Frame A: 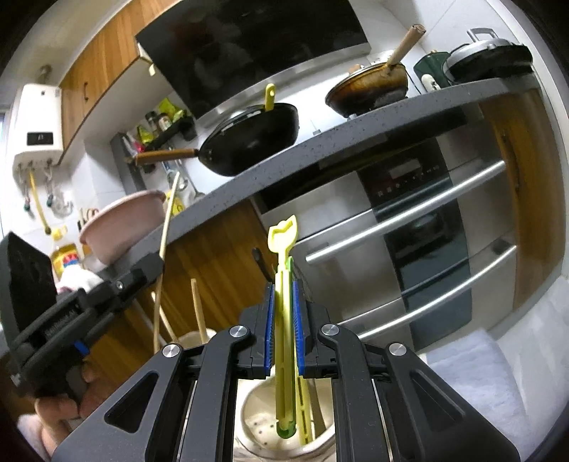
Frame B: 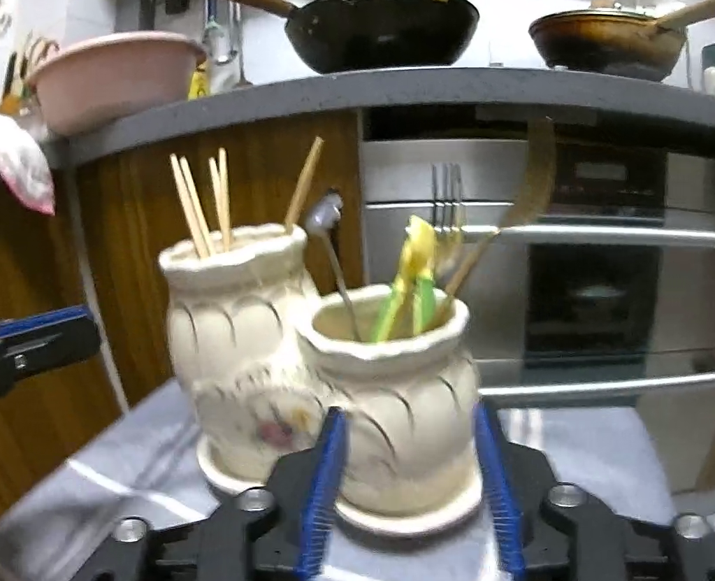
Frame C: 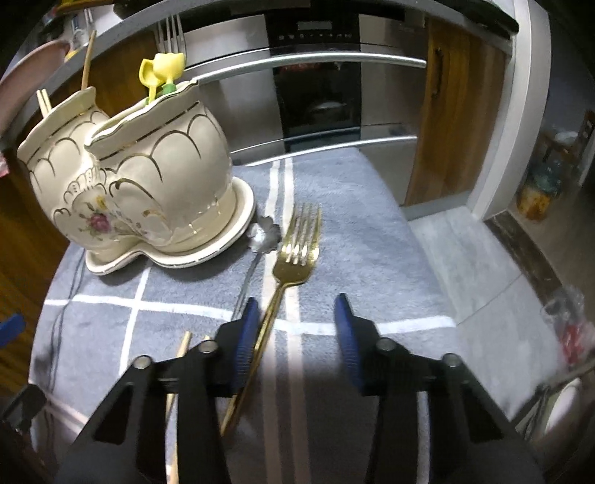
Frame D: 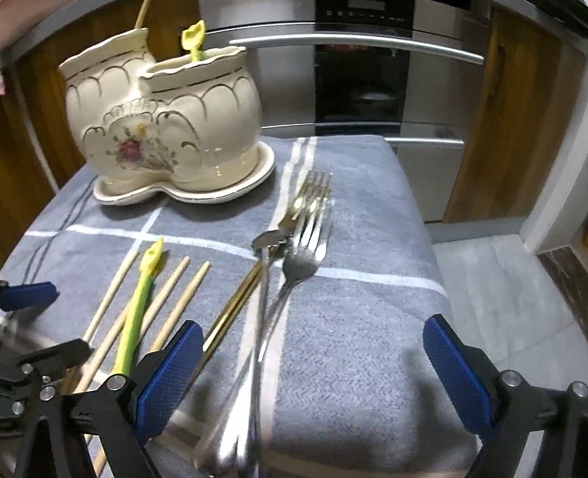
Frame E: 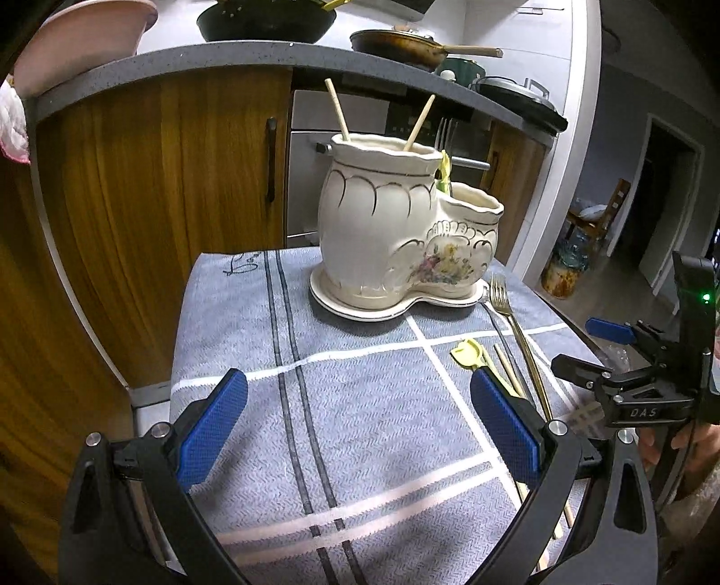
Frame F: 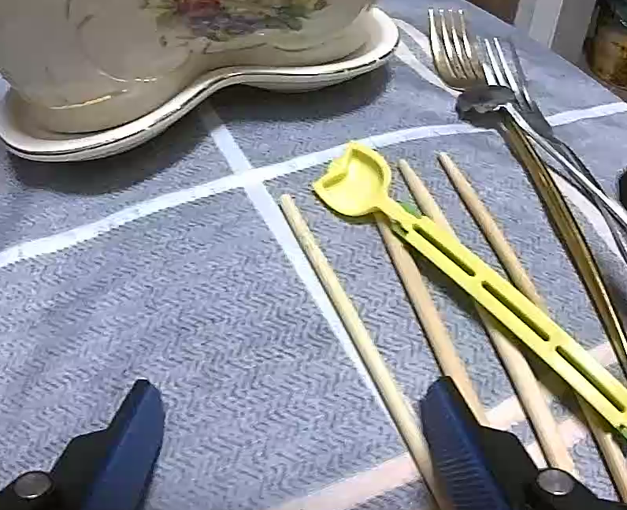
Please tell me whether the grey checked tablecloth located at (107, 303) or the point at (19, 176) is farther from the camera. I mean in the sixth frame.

point at (19, 176)

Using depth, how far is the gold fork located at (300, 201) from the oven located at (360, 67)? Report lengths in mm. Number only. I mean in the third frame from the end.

403

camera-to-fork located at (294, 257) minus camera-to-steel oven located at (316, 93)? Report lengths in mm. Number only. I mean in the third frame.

-246

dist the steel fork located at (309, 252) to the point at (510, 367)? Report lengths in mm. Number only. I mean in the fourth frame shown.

732

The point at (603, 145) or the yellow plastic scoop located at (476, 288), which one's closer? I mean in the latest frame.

yellow plastic scoop located at (476, 288)

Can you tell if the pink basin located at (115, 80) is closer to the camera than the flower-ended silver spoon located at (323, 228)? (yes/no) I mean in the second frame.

No.

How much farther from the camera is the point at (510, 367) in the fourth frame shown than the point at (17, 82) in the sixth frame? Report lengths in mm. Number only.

386

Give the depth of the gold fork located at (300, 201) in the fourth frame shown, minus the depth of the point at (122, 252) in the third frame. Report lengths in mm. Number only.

70

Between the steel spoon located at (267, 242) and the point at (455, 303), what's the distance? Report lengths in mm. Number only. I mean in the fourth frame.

718

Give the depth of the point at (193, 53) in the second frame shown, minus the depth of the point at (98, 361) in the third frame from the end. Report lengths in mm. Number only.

444

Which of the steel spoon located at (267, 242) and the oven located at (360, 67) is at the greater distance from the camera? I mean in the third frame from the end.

oven

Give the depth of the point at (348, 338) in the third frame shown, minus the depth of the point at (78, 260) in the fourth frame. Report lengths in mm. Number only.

-103

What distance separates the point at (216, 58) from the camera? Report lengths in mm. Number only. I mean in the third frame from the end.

147

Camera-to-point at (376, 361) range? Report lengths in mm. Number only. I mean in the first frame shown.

66

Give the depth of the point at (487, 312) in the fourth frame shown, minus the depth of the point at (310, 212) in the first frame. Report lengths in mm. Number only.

257

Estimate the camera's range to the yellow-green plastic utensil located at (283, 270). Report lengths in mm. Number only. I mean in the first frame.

133

